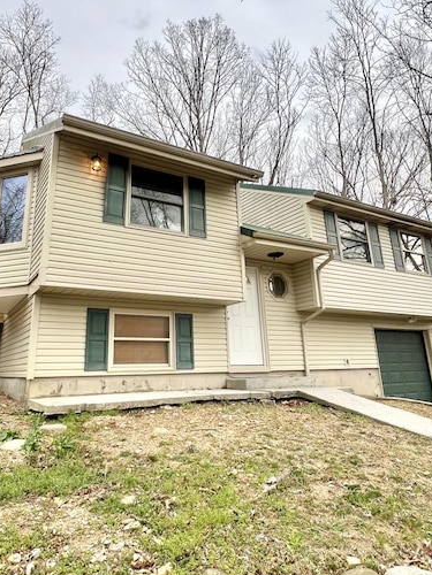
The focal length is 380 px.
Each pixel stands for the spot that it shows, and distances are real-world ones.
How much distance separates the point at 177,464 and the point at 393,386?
387 inches

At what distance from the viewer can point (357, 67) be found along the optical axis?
1654 centimetres

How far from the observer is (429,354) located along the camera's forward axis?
1316cm

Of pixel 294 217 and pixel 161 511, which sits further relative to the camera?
pixel 294 217

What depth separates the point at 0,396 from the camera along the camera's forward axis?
8.03 metres

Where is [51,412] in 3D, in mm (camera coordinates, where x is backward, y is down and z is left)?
(-5556, 1795, 2451)

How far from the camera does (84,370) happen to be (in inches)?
270

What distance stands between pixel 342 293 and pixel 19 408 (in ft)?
26.3

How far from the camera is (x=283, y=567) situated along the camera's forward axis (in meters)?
2.53

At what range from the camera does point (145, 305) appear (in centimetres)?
775

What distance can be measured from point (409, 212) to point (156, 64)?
13248mm

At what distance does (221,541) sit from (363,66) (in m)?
19.0

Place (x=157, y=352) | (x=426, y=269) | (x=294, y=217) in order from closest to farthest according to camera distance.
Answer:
(x=157, y=352) < (x=294, y=217) < (x=426, y=269)

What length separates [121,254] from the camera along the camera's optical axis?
22.7 feet

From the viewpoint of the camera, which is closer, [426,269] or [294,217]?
[294,217]

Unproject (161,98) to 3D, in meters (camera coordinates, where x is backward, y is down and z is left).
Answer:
(-15.47, -8.32, 2.39)

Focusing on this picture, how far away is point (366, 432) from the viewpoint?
5.64 m

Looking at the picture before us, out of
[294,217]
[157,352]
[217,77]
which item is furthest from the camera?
[217,77]

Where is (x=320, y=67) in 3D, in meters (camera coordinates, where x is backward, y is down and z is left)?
(-16.93, -10.27, -4.76)

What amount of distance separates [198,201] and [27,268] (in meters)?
3.77

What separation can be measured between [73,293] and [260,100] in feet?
45.9

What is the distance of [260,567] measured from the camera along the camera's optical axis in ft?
8.26
